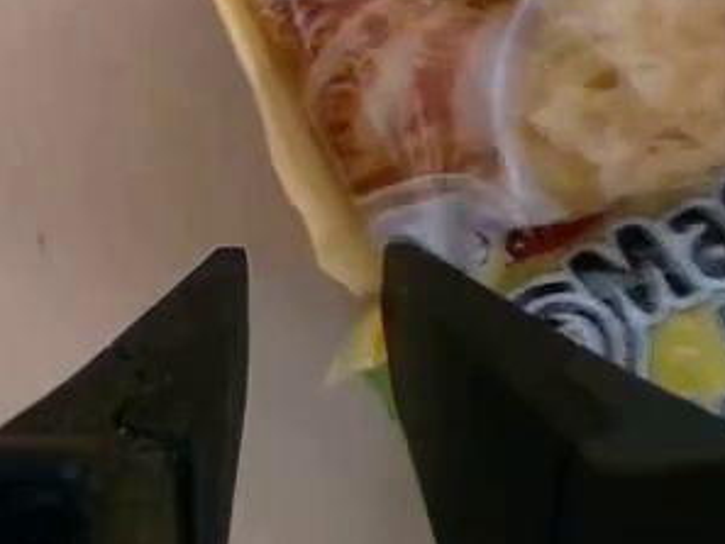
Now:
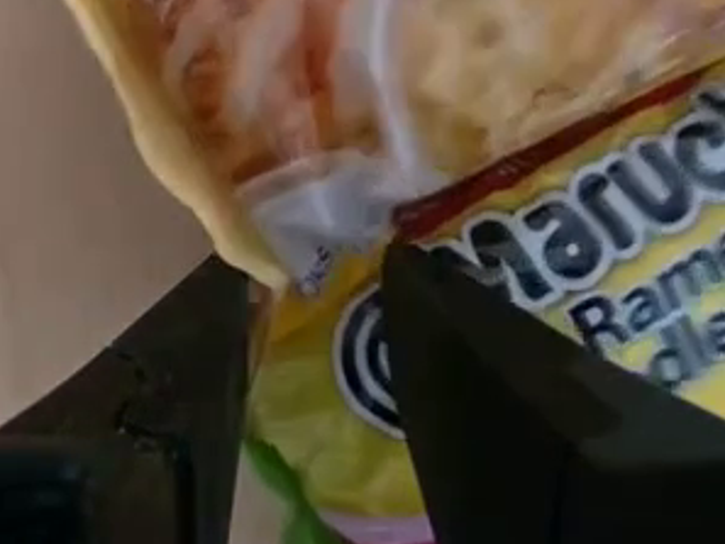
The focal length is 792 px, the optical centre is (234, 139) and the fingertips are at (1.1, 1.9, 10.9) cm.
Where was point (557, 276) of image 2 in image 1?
[705, 276]
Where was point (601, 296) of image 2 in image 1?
out of view
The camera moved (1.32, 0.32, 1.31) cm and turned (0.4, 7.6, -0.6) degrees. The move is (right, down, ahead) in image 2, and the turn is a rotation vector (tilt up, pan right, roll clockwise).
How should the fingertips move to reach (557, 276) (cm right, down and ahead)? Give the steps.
In image 1: (705, 276)
Lens distortion: too large to triangulate
Estimated depth ≈ 10.6 cm
Right of the camera = (x − centre x) × depth / focal length = (557 − 234) × 10.6 / 792 = 4.3 cm
Down from the camera = (y − centre y) × depth / focal length = (276 − 139) × 10.6 / 792 = 1.8 cm
Offset = (right, down, depth) − fingertips = (4.3, 1.8, 10.6) − (1.1, 1.9, 10.9) = (3.2, -0.1, -0.3) cm
Is that point where the fingertips would close? maybe
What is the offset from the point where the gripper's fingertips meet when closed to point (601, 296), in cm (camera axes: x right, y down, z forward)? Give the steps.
In image 1: out of view, so can't triangulate
Estimated depth ≈ 10.7 cm
Right of the camera = (x − centre x) × depth / focal length = (601 − 234) × 10.7 / 792 = 5.0 cm
Down from the camera = (y − centre y) × depth / focal length = (296 − 139) × 10.7 / 792 = 2.1 cm
Offset = (right, down, depth) − fingertips = (5.0, 2.1, 10.7) − (1.1, 1.9, 10.9) = (3.9, 0.2, -0.2) cm
Is that point where the fingertips would close? maybe
